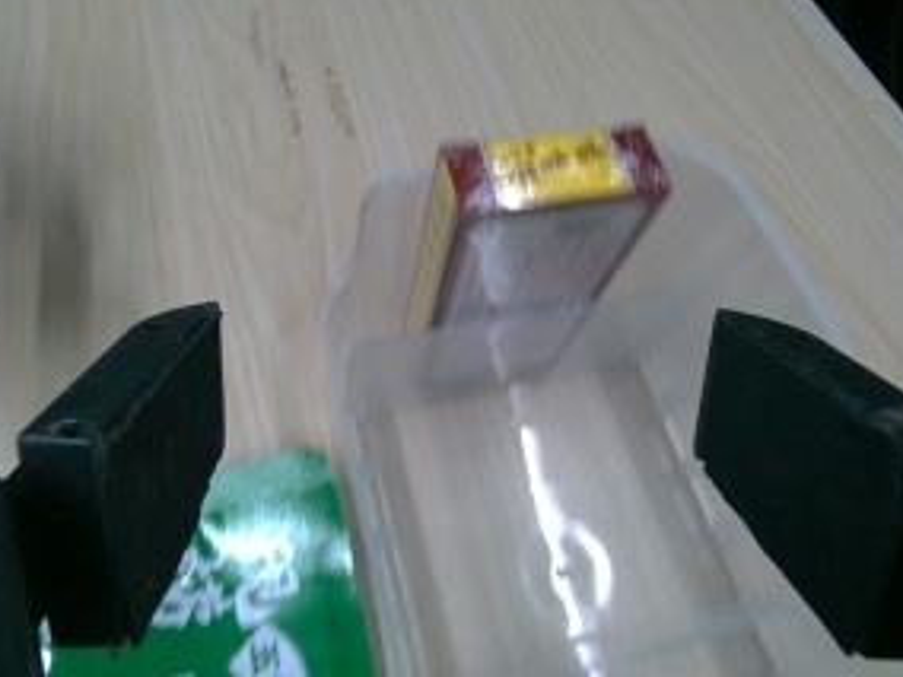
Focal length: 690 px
Prompt: Is the width of the box @ (538, 239) greater than 3 cm? Answer yes or no.
Response: Yes

Prompt: As seen in the frame, should the box @ (538, 239) be carried up or down to reach the tub @ (564, 548)?
Response: down

